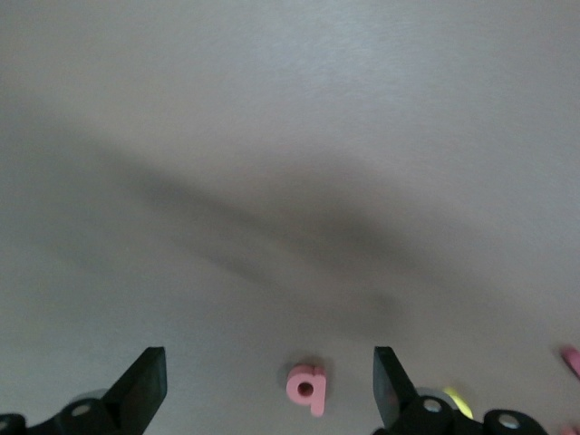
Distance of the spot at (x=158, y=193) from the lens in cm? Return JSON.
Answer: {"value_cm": 20}
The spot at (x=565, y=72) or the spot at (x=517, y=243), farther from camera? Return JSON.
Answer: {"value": "spot at (x=517, y=243)"}
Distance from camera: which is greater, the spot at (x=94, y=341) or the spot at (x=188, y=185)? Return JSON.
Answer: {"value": "spot at (x=94, y=341)"}
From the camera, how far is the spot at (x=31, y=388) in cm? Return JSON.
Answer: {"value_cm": 25}
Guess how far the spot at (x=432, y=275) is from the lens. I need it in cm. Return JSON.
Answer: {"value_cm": 20}
